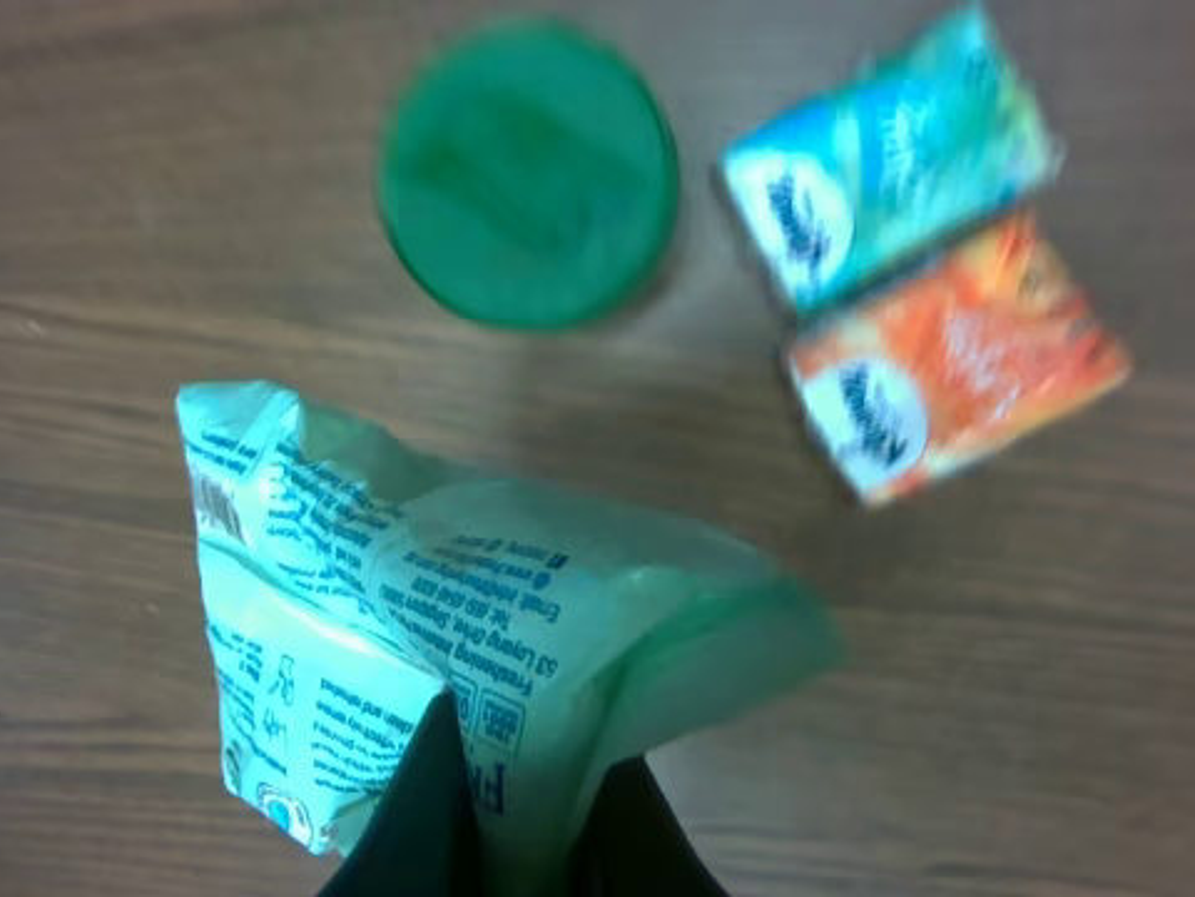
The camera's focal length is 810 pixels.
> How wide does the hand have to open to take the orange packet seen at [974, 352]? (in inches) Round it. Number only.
2
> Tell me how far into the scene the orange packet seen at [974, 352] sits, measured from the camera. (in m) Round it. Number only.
0.21
